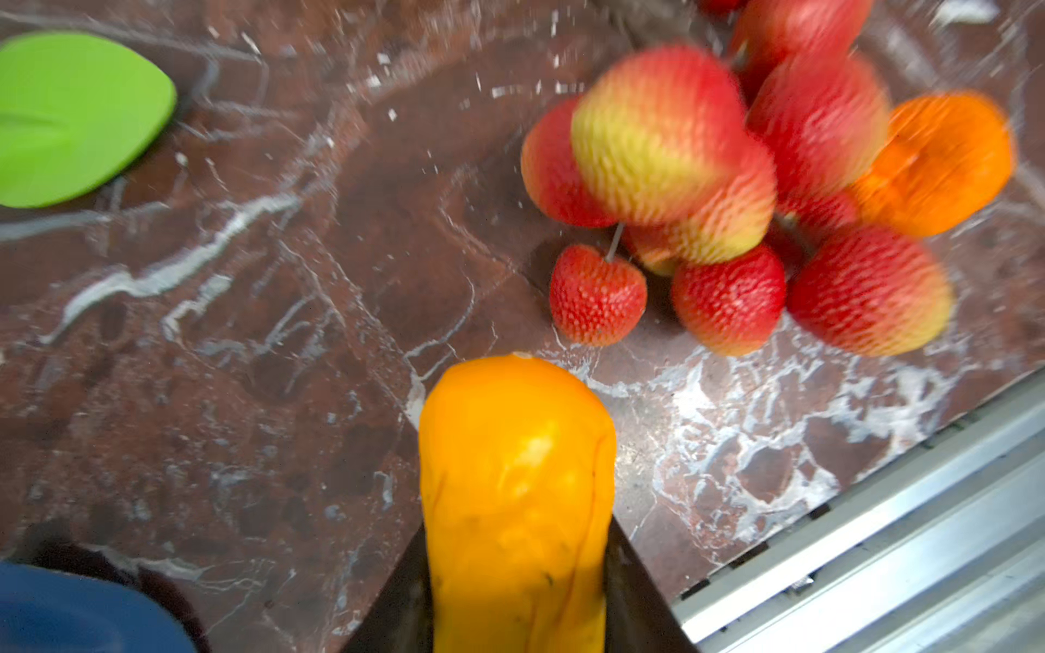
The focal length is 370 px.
Q1. For the green toy shovel, the stationary target, which direction must the strawberry located at 596,295 be moved horizontally in the image?
A1. left

Q2. Which is it in the photo: is the strawberry located at 596,295 up or down from the green toy shovel?
A2. down

Q3. Does the strawberry located at 596,295 measure wider than 2.4 cm? Write 1 for yes and 0 for no.
A3. 1

